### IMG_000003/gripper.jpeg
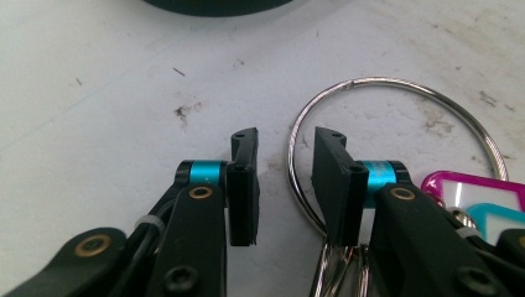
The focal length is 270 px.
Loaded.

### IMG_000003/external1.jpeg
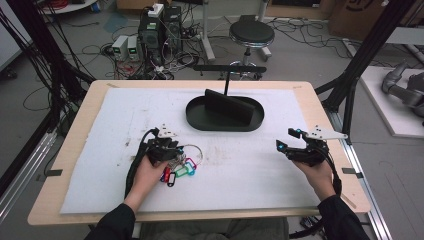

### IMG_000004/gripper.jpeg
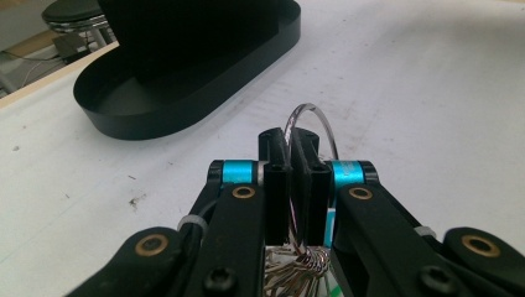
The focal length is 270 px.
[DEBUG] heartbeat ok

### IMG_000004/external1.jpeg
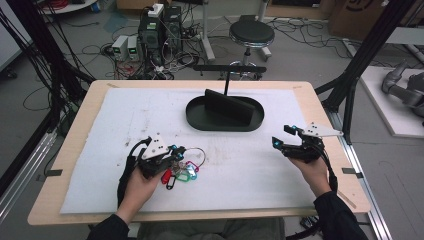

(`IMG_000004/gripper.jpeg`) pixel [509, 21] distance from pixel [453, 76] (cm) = 15.0
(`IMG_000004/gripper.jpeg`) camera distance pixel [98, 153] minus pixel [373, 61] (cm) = -5.8
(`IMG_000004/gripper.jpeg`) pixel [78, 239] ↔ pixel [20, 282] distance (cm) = 3.6
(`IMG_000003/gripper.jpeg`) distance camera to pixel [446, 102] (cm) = 12.6
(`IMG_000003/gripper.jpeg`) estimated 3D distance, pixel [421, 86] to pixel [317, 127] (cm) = 7.0
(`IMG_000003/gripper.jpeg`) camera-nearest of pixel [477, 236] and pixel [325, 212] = pixel [477, 236]
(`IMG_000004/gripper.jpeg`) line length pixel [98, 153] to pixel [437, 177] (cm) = 27.6
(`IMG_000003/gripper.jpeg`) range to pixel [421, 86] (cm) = 13.1
